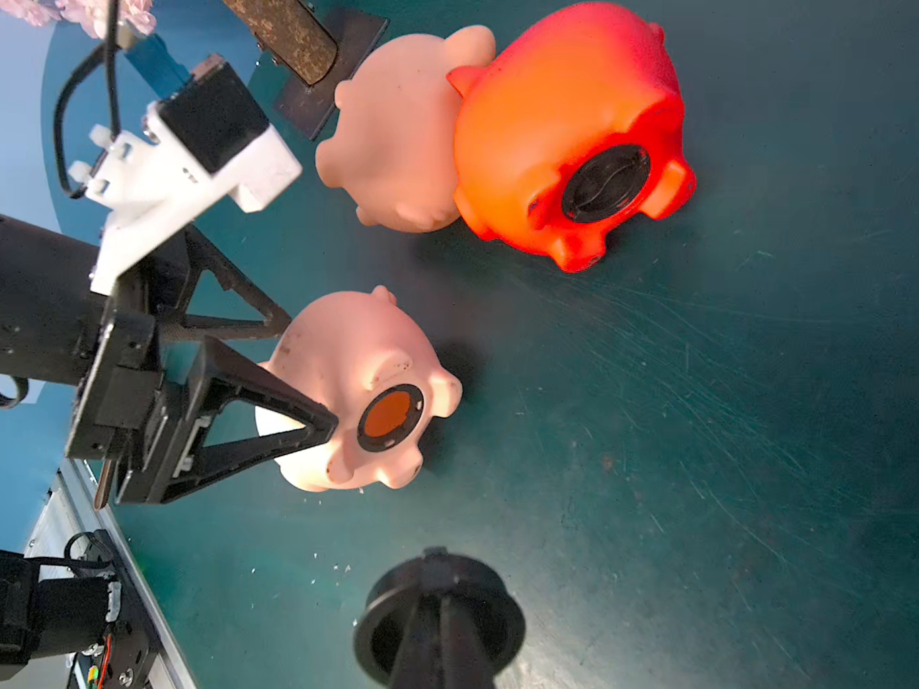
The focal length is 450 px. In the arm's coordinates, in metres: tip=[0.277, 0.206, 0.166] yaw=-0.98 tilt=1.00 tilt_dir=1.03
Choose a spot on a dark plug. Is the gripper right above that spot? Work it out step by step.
Dark plug: pixel (384, 635)
Spot straight below the gripper: (607, 601)
Gap right in the picture: about -0.010 m
Gap up in the picture: about -0.002 m
Picture right, in the arm's axes = (cos(yaw), sin(yaw)) = (cos(-0.98), sin(-0.98)) = (0.557, -0.830)
Picture up, in the arm's axes = (-sin(yaw), cos(yaw)) = (0.830, 0.557)
Move = gap right * picture right + gap up * picture up = -0.010 * (0.557, -0.830) + (-0.002) * (0.830, 0.557) = (-0.007, 0.007) m
Target = tip + move = (0.277, 0.206) + (-0.007, 0.007) = (0.270, 0.213) m
Length of the move = sqrt((-0.007)^2 + 0.007^2) = 0.010 m
Lined up (within 0.02 m)? 0.010 < 0.02, so yes
